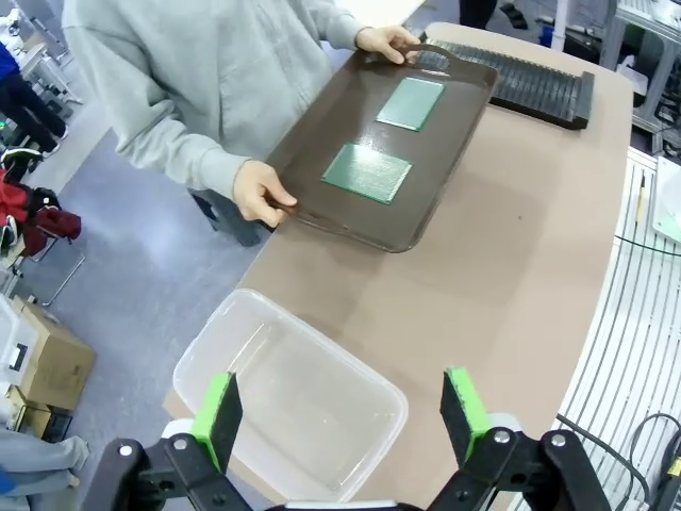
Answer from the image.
| box position in the image | (288, 395) |
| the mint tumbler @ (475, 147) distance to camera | can't see any mint tumbler |
| closer to viewer the spot at pixel (524, 404) vs the spot at pixel (223, 244) | the spot at pixel (524, 404) |
| farther object (the spot at pixel (559, 185) | the PCBs @ (367, 174)) | the spot at pixel (559, 185) |
